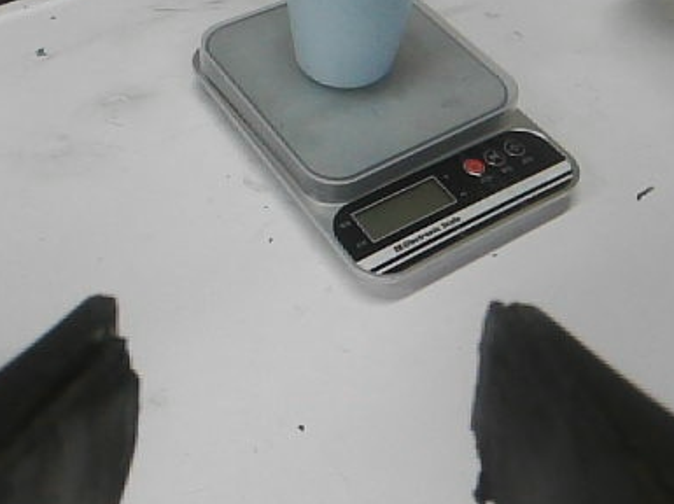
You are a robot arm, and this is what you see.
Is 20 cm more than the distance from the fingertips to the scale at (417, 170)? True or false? False.
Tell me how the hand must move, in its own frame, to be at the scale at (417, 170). Right: 5.9 cm, down: 9.1 cm, forward: 33.0 cm.
